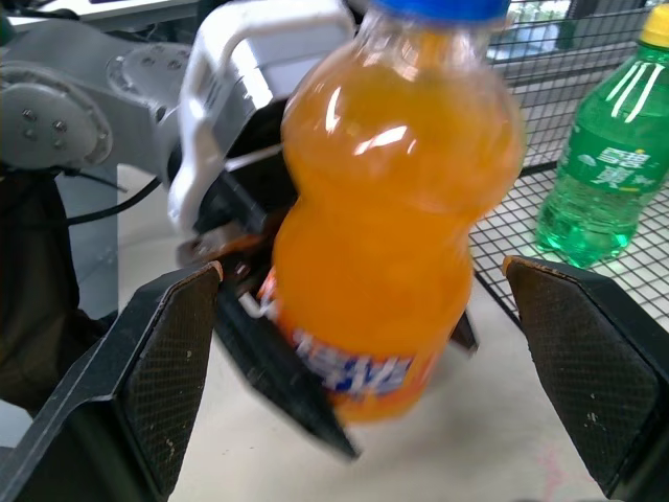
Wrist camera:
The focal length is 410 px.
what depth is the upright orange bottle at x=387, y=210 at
~88 mm.
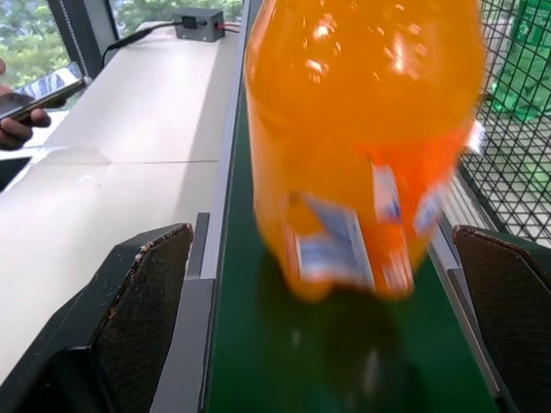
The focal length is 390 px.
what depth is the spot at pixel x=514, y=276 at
~75 mm.
